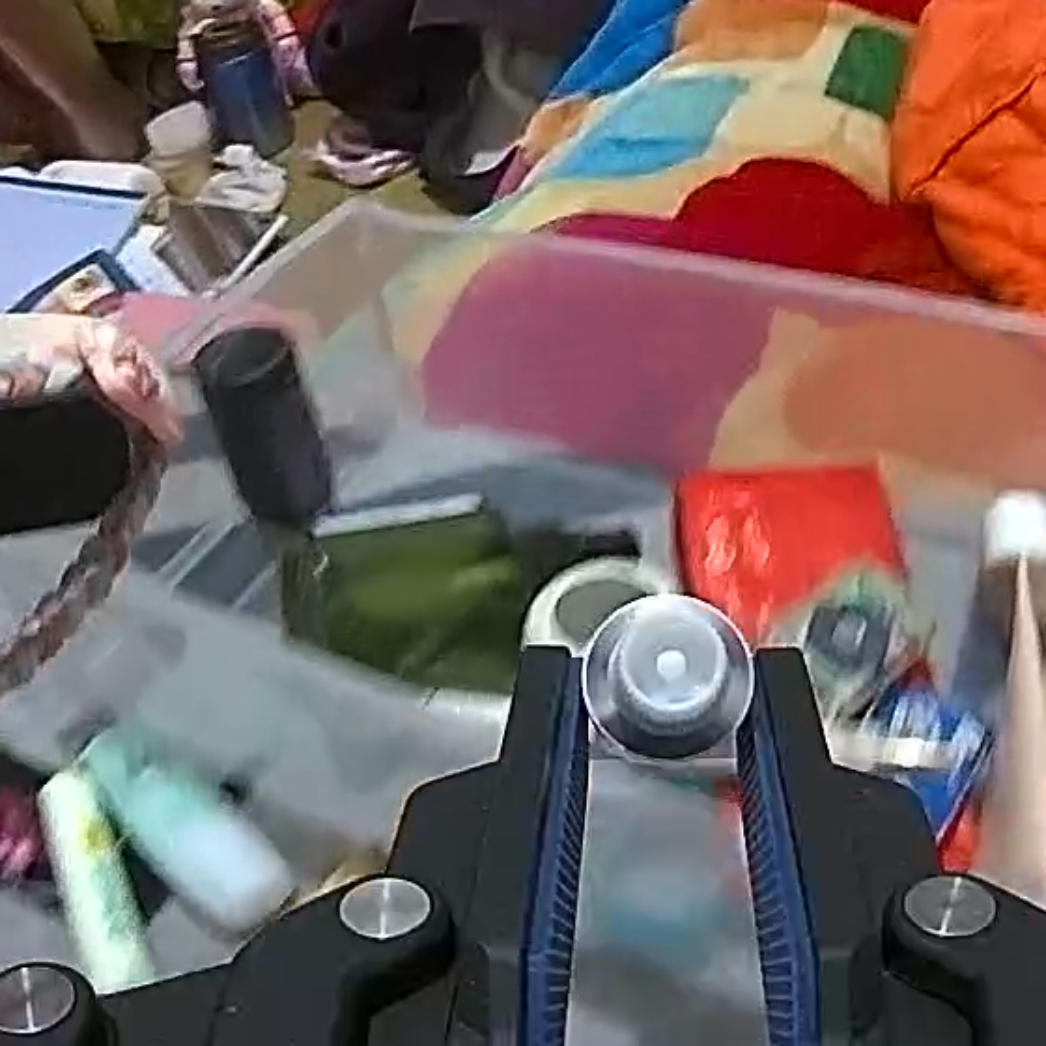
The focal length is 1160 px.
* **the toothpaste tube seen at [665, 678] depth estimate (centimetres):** 11
